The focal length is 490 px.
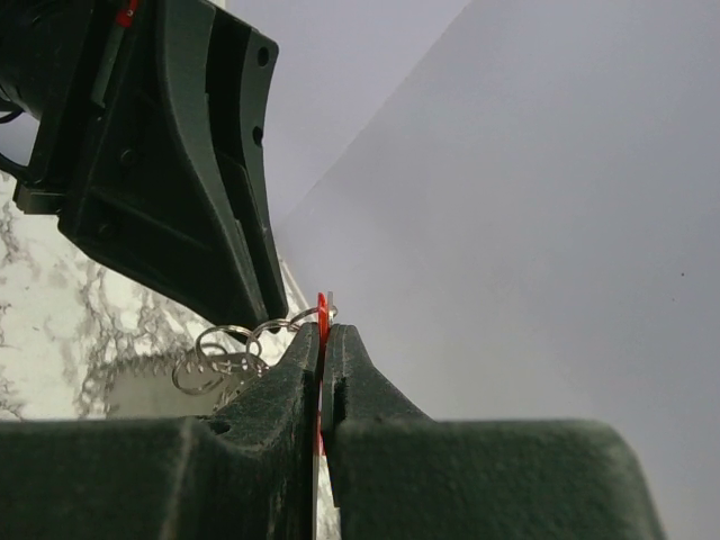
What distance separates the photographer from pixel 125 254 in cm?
18.2

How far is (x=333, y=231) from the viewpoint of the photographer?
37.19 inches

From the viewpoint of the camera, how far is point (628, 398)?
58.7 cm

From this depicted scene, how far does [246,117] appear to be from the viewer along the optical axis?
0.19 metres

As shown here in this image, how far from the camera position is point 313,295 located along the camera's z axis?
948mm

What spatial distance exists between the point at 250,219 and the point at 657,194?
0.58 m

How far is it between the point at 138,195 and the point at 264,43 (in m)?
0.08

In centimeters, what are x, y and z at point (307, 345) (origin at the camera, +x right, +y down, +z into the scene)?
(-1.3, 1.9, 12.2)

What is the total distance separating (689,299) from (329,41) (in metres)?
0.62

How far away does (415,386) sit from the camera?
0.75 m

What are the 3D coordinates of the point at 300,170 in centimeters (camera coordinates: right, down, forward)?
(-11.6, -19.4, 95.3)

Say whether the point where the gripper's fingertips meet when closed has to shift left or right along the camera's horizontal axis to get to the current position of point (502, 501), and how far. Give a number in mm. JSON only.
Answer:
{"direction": "right", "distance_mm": 19}

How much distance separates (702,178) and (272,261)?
0.58 meters

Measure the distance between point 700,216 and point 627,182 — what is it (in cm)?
9.2

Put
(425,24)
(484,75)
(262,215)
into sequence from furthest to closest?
(425,24) > (484,75) > (262,215)

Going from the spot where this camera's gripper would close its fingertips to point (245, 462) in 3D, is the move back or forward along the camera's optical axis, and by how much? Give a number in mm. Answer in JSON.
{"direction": "back", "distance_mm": 103}

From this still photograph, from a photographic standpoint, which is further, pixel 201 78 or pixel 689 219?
pixel 689 219

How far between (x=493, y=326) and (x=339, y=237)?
351 millimetres

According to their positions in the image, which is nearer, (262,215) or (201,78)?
(201,78)

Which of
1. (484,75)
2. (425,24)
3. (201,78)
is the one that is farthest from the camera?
(425,24)

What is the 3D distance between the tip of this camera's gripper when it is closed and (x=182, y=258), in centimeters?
6.8

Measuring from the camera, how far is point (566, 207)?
0.67 m

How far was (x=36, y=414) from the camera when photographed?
0.44 m

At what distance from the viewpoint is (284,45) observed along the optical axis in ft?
2.44

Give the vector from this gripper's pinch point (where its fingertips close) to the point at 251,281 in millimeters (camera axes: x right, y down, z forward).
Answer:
(-30, -15, 26)

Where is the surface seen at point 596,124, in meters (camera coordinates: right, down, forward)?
(0.316, -0.195, 0.656)

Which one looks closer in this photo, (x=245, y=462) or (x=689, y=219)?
(x=245, y=462)
